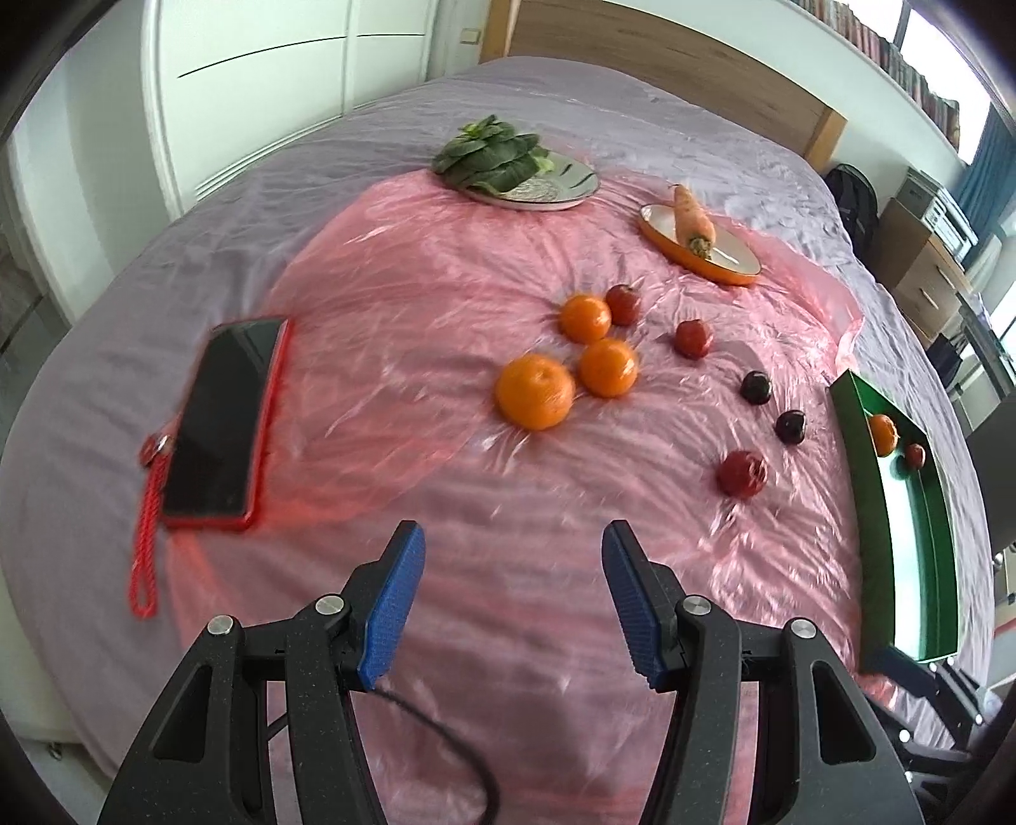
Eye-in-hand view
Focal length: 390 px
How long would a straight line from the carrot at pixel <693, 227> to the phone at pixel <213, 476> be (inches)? It comes to 19.6 inches.
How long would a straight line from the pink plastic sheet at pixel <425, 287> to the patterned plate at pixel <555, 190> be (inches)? It comes to 11.0 inches.
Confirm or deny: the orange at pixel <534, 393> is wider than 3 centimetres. yes
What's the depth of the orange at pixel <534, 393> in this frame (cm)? Maybe 21.8 centimetres.
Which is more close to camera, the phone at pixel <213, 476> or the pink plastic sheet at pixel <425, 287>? Closer: the phone
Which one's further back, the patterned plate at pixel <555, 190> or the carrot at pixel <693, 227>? Probably the patterned plate.
